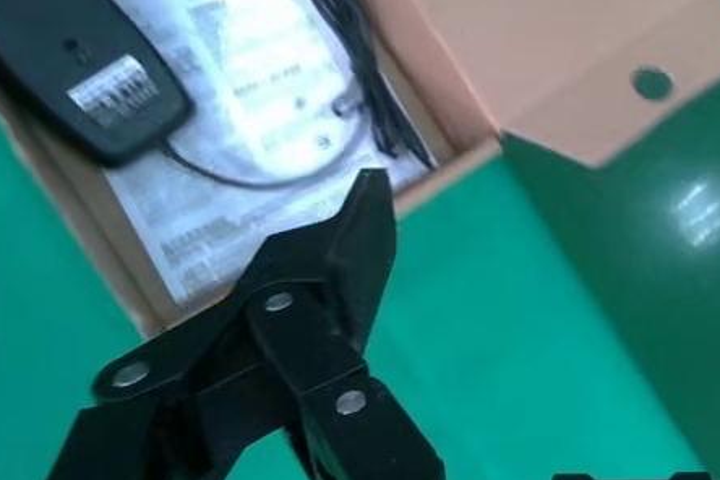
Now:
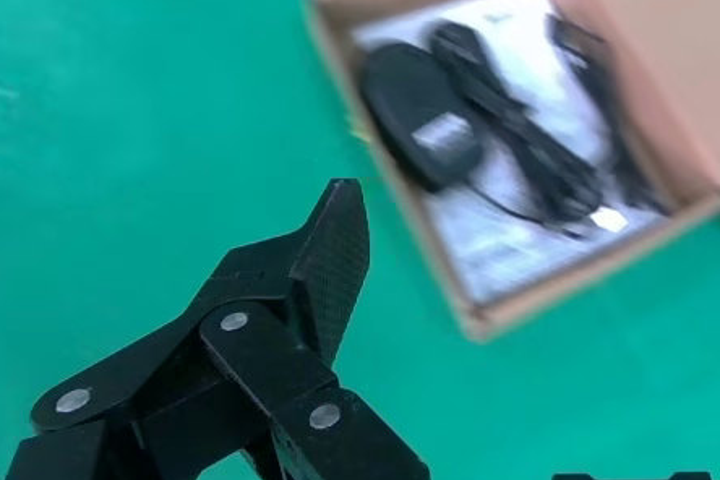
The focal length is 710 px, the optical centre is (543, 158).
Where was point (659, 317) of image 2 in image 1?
[429, 291]
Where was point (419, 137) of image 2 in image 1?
[76, 90]
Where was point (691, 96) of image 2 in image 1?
[456, 17]
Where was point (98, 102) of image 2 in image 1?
out of view
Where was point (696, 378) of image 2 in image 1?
[476, 360]
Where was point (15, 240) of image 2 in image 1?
out of view
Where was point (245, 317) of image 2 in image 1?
on the gripper
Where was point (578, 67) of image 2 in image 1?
out of view
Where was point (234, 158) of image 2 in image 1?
out of view
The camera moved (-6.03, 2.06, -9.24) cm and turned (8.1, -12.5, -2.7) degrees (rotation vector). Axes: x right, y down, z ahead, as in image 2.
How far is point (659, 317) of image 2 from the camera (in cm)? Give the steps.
Same point in image 1: (429, 291)
Lens distortion: small
With the camera's turn undone = (429, 291) rotated by (-8.1, 12.5, 2.7) degrees = (575, 394)
Shift in x = 575 − 659 = -84 px
Pixels from centre = 575 − 543 = 32 px
Depth = (focal length × move right − pixels from centre × move ahead) / shift = (710 × (-6.03) − 32 × (-9.24)) / (-84) = (-4281.3 − (-295.68)) / (-84) = -3985.62 / (-84) = 47.4 cm
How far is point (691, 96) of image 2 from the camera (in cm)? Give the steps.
Same point in image 1: (456, 17)
Lens distortion: small
With the camera's turn undone = (456, 17) rotated by (-8.1, 12.5, 2.7) degrees = (616, 119)
Shift in x = 616 − 691 = -75 px
Pixels from centre = 616 − 543 = 73 px
Depth = (focal length × move right − pixels from centre × move ahead) / shift = (710 × (-6.03) − 73 × (-9.24)) / (-75) = (-4281.3 − (-674.52)) / (-75) = -3606.78 / (-75) = 48.1 cm
